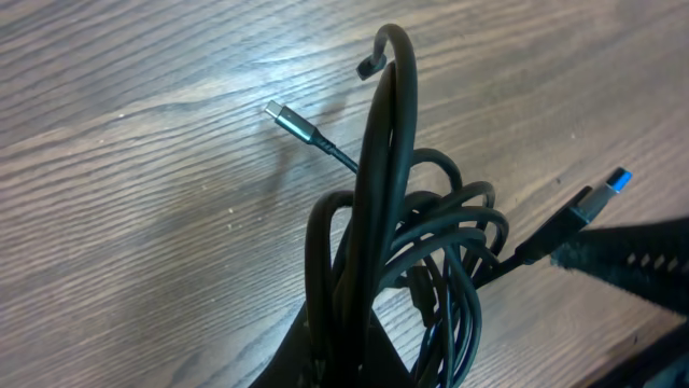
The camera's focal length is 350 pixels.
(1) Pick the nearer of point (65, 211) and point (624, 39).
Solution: point (65, 211)
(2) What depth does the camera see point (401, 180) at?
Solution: about 7.7 centimetres
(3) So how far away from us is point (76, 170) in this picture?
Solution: about 20.9 centimetres
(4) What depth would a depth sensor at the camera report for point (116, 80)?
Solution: about 21.1 centimetres
